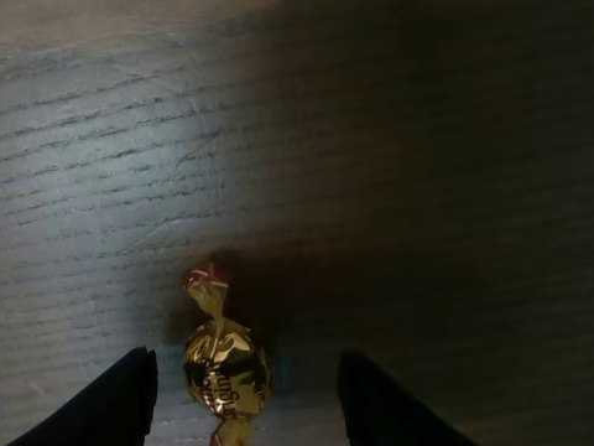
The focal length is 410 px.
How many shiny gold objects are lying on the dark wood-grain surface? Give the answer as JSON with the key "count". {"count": 1}
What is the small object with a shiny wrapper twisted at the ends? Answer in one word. Candy
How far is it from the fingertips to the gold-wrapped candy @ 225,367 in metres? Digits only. 0.009
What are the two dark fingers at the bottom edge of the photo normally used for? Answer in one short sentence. They are used to grip and pick up objects.
